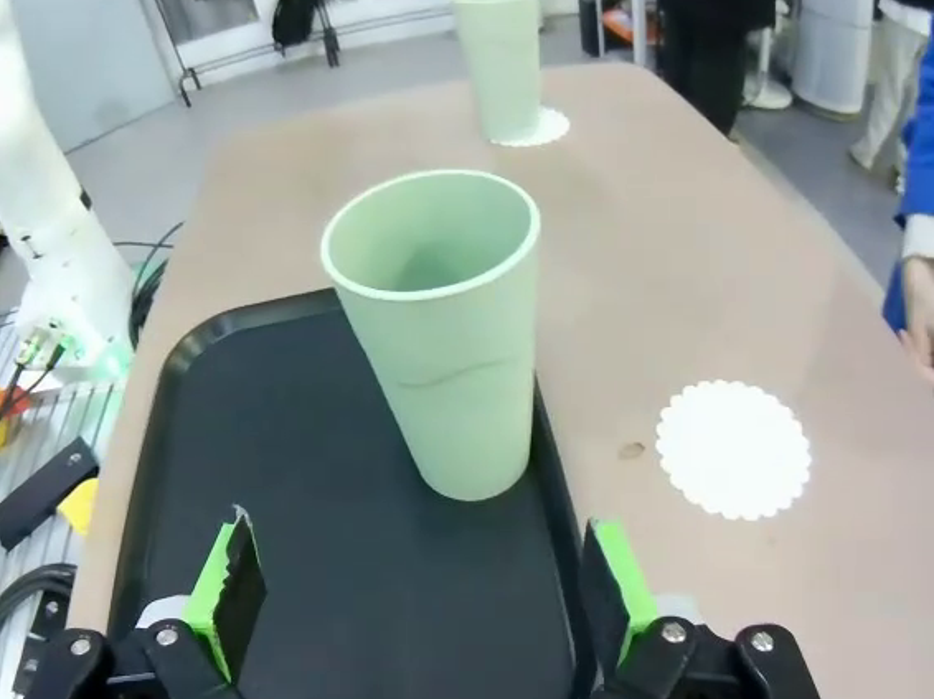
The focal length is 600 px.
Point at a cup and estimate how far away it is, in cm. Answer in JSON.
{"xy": [449, 330], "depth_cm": 21.0}
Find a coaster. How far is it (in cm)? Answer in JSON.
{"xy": [733, 447], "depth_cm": 31.0}
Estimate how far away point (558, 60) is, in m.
2.867
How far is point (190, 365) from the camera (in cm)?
43.7
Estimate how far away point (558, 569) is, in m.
0.284
